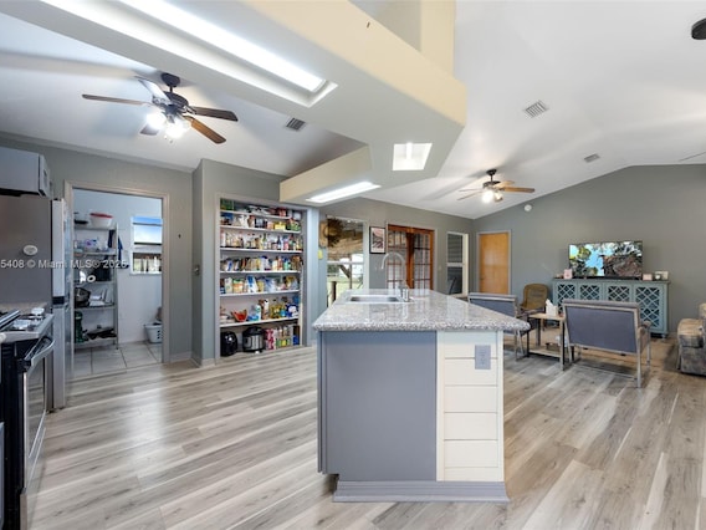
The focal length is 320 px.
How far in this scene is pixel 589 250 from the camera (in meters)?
6.07

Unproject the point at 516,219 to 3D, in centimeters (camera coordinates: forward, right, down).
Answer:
(726, 386, -107)

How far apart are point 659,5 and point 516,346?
11.5 feet

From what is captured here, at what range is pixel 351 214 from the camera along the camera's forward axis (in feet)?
18.0

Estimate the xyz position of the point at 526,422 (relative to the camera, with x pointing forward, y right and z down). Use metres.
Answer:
(2.41, 1.36, 1.23)

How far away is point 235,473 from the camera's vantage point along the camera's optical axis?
1898 mm

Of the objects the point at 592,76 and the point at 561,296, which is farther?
the point at 561,296

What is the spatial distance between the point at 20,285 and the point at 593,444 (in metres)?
4.37

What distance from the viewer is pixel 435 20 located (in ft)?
6.38

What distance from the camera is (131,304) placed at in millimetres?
5102

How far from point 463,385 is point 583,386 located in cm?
234

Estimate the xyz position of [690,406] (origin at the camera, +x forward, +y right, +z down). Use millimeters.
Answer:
(2614, 2933, 1223)

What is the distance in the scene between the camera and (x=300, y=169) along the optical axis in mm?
4390

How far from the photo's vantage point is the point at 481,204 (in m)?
7.01

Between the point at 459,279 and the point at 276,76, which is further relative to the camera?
the point at 459,279

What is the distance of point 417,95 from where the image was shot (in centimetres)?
178

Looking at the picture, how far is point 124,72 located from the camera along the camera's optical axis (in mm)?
2494

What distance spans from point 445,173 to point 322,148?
7.17 ft

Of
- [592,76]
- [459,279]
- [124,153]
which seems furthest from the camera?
[459,279]

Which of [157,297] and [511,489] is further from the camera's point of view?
[157,297]

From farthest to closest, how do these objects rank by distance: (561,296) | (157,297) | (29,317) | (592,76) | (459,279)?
(459,279), (561,296), (157,297), (592,76), (29,317)

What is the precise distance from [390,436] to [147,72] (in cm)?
314

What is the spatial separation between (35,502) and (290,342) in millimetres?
3129
